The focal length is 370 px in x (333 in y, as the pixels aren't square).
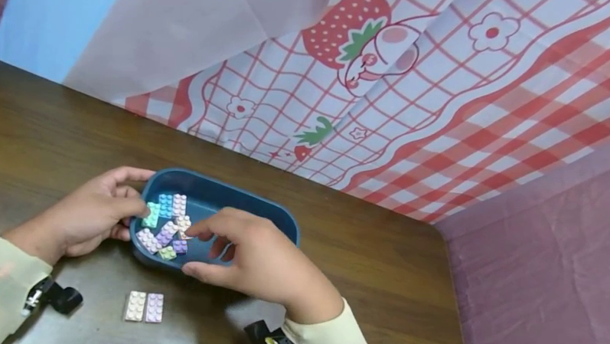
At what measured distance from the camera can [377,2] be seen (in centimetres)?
46.3

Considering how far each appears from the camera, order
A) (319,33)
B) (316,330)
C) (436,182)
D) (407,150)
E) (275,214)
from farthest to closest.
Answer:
(436,182) → (407,150) → (275,214) → (319,33) → (316,330)

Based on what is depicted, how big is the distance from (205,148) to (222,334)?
1.178 feet

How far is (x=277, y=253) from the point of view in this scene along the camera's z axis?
0.384 m

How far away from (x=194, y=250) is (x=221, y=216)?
135mm

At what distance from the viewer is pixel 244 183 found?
64.8cm

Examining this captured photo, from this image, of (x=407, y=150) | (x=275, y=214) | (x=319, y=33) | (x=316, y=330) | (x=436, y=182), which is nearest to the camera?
(x=316, y=330)

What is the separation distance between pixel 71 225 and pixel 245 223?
19.5 centimetres

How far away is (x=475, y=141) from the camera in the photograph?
2.112ft

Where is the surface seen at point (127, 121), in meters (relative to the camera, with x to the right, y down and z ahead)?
(-0.303, -0.097, 0.609)

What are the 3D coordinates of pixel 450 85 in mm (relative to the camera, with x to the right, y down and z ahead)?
(186, -123, 544)

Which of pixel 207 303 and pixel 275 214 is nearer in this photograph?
pixel 207 303

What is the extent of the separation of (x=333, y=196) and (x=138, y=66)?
442mm

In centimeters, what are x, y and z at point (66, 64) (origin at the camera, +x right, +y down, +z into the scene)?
(-36.0, -18.3, 53.3)

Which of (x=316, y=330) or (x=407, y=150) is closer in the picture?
(x=316, y=330)

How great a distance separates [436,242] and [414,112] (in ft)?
1.285

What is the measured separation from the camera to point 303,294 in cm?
38.1

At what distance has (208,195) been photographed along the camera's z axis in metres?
0.577

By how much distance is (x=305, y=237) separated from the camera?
0.653 m

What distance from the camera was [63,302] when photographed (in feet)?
1.192

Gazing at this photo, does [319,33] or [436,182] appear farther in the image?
[436,182]

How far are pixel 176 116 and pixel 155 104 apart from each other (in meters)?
0.041

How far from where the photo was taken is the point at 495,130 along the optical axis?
0.629m
